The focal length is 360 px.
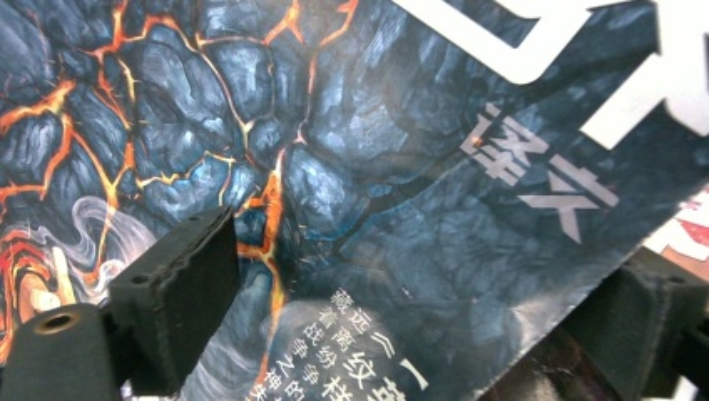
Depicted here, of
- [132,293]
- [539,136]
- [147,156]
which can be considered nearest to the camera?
[132,293]

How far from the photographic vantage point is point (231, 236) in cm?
9.5

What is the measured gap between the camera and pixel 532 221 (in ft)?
0.233

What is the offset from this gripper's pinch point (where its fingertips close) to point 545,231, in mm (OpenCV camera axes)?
(28, 0, -42)

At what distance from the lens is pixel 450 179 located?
79mm

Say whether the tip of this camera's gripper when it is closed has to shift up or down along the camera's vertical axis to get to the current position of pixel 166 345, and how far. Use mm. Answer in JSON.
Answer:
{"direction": "down", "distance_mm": 19}

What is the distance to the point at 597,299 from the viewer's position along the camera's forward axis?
0.228 ft

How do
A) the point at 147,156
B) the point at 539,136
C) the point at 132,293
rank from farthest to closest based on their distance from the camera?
the point at 147,156, the point at 539,136, the point at 132,293

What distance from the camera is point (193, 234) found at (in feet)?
0.265

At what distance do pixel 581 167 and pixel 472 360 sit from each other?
4.7 cm

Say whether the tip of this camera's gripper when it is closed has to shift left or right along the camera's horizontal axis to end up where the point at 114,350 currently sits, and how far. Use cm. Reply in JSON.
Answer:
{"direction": "left", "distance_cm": 4.8}

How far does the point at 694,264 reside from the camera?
3.64 inches

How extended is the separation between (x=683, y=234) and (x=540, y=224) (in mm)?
56

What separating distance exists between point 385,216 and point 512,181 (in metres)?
0.029

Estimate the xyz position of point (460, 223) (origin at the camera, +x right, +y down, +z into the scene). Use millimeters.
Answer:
(23, 5, 77)

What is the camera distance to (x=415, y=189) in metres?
0.083

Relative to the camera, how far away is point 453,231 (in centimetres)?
7.8

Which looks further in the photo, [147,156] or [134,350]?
[147,156]

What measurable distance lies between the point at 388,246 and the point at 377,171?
1.8cm

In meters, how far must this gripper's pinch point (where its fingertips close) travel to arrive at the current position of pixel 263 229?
0.040

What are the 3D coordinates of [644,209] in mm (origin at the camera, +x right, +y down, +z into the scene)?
(51, 2, 63)

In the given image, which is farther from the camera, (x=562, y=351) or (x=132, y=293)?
(x=562, y=351)

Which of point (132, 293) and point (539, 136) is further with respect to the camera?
point (539, 136)

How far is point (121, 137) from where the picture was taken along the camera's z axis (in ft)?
0.429

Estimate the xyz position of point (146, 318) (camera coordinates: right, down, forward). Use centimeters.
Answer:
(-3.5, 2.0, 6.2)

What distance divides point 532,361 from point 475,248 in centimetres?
4.5

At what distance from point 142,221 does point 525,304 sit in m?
0.125
